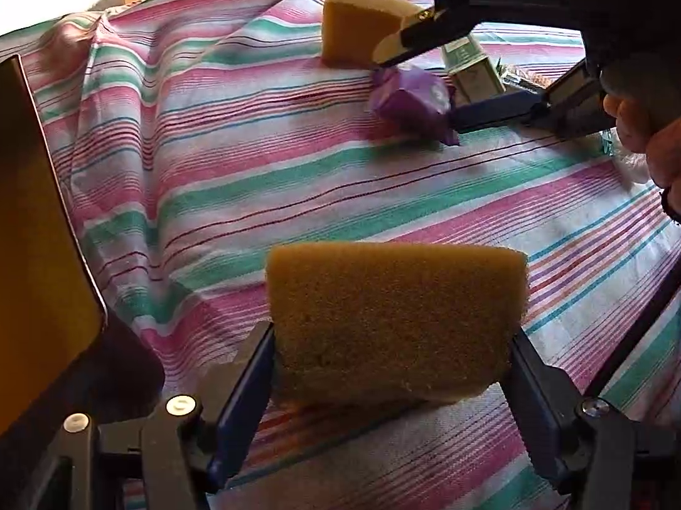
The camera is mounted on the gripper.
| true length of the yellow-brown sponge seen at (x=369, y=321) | 2.7 in |
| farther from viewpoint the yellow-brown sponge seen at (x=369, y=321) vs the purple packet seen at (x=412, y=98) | the purple packet |
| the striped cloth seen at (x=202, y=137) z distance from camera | 7.9 in |
